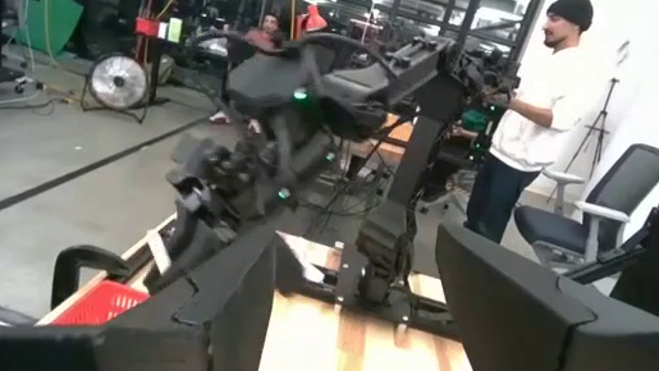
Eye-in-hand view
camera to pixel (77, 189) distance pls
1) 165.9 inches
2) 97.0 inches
2)
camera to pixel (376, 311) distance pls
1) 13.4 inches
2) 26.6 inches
2)
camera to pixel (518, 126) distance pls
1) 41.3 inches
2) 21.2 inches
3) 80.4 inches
3)
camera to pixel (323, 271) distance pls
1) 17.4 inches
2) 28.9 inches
2)
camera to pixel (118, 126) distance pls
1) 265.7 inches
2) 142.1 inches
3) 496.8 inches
2)
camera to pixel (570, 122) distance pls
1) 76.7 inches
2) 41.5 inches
1)
